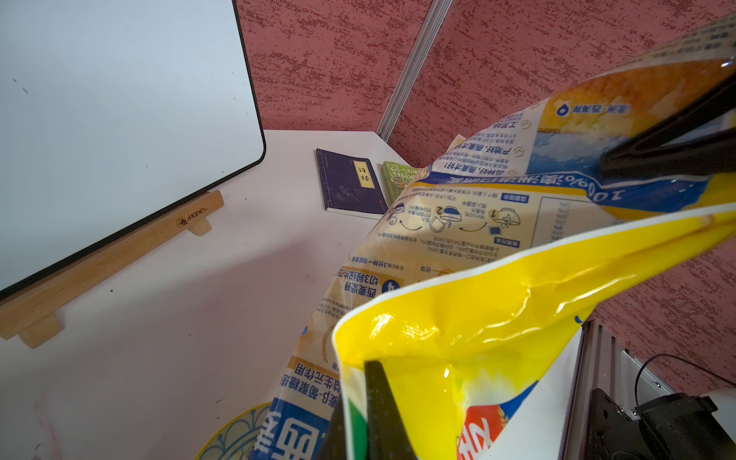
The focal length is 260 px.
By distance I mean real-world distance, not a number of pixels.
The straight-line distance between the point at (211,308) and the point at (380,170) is 477 millimeters.
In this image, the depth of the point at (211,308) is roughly 280 millimeters.
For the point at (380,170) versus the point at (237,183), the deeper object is the point at (380,170).
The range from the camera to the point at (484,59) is 629 millimeters.
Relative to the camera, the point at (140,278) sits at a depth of 270 millimeters.
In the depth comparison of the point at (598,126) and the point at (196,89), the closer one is the point at (598,126).
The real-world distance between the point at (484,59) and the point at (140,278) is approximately 772 millimeters.
